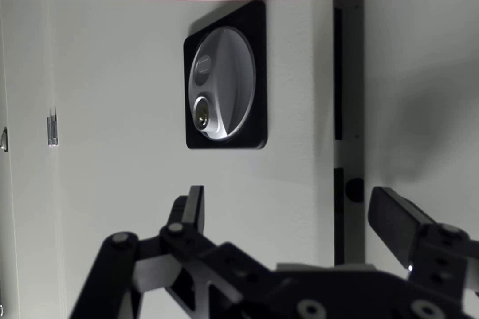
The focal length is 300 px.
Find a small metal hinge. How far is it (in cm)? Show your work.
Location: (52, 128)
Endpoints: (51, 109), (53, 146)
Size in pixels = sqrt((53 - 51)^2 + (146 - 109)^2) = 37 px
Actual size ≈ 8.3 cm
Distance = focal length * actual size / size in pixels = 300 * 8.3 / 37 = 67.3 cm
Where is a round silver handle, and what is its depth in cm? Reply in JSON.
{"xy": [234, 75], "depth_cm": 20.0}
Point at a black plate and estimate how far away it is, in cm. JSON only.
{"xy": [259, 79], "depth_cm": 19.1}
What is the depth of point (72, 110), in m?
0.55
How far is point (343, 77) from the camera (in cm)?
19.1
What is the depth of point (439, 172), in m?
0.15
